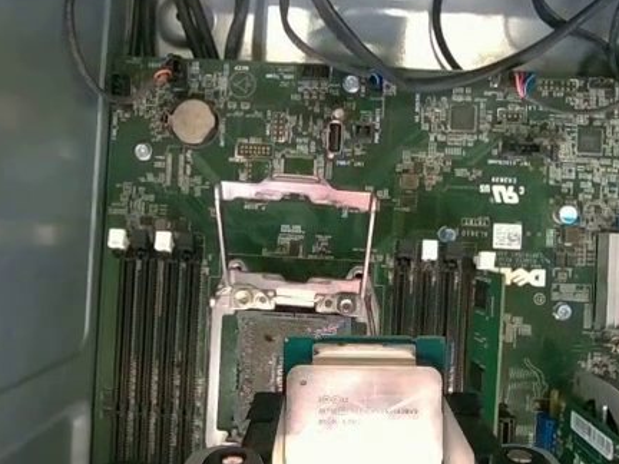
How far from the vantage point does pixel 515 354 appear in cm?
25.6

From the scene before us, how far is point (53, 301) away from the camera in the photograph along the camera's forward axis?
23.2 centimetres

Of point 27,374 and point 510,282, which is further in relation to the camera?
point 510,282

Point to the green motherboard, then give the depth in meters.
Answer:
[522, 219], 0.254 meters

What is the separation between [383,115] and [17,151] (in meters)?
0.149

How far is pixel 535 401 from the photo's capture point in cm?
25.6

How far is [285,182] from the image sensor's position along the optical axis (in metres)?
0.229

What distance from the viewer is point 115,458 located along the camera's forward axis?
10.48 inches

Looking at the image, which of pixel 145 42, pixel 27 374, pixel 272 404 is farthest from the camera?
pixel 145 42

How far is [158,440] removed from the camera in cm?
26.5

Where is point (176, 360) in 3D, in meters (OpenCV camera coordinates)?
(-0.060, 0.058, 0.266)

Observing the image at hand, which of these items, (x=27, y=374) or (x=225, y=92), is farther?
(x=225, y=92)

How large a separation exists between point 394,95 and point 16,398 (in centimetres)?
19.4

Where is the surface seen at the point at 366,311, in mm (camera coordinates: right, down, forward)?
(25, 35, 254)

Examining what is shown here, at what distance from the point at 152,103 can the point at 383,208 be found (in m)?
0.117

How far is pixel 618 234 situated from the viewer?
24.2cm

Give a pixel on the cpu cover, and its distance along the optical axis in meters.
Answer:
(295, 191), 0.244 meters

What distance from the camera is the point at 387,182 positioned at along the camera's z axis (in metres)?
0.258
